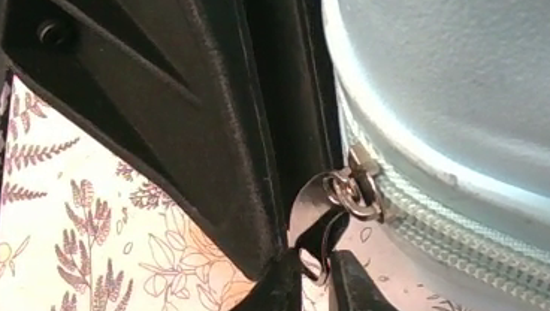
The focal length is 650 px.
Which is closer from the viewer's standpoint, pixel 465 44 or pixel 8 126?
pixel 465 44

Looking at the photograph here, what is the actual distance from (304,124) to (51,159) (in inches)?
7.53

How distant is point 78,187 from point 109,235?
0.028 m

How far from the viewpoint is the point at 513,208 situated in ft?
0.298

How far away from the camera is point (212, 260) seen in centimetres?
25.8

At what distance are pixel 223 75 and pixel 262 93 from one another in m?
0.014

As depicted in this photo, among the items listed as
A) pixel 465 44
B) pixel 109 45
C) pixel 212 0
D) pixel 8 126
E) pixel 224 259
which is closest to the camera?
pixel 465 44

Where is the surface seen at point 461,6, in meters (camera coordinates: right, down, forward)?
(0.019, -0.015, 0.066)

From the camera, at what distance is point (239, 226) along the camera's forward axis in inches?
5.09

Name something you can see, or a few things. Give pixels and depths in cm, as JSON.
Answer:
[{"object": "zipper", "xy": [532, 275], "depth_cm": 10.0}]

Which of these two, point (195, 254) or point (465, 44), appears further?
point (195, 254)

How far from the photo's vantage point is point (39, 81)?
145mm

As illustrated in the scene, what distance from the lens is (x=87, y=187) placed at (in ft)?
0.931

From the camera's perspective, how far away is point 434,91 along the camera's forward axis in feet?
0.269

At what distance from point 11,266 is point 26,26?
16.6 centimetres

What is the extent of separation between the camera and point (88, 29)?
5.67 inches

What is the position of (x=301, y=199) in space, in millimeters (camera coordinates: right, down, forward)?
(6, 9, 132)

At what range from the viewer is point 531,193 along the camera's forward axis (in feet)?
0.292
